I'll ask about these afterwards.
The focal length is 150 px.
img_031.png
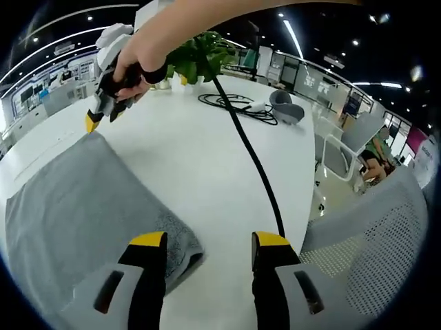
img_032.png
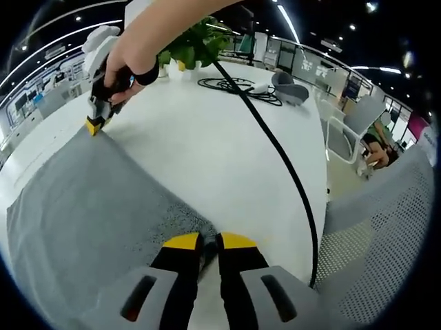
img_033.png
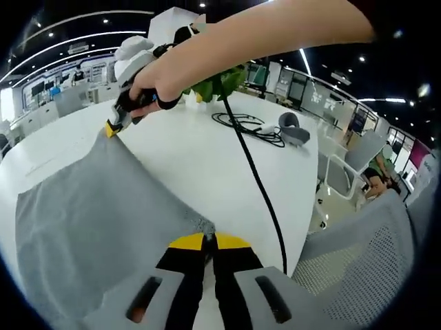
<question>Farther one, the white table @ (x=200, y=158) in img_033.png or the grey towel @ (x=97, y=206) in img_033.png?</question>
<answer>The white table</answer>
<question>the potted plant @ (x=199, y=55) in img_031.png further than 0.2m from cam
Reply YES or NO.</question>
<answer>YES</answer>
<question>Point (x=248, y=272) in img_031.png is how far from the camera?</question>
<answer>Approx. 0.121m</answer>
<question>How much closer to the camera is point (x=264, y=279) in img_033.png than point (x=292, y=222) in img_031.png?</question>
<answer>0.119m</answer>
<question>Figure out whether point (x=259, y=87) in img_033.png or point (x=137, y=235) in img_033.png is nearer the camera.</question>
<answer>Point (x=137, y=235) in img_033.png</answer>
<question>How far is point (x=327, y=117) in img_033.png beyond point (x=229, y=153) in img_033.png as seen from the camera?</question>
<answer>Approx. 3.774m</answer>
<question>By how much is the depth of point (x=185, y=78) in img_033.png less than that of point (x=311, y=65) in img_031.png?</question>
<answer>3.476m</answer>
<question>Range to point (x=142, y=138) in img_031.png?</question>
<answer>Approx. 0.277m</answer>
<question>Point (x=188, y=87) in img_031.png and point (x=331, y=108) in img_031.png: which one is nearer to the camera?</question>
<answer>Point (x=188, y=87) in img_031.png</answer>
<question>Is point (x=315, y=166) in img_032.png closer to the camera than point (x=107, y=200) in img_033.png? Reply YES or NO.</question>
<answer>NO</answer>
